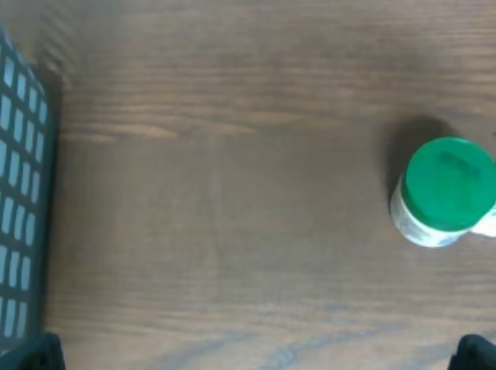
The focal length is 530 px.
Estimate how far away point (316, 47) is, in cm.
51.1
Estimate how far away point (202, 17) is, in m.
0.54
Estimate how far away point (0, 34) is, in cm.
38.7
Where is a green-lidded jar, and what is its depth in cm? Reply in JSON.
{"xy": [446, 193], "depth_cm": 36.8}
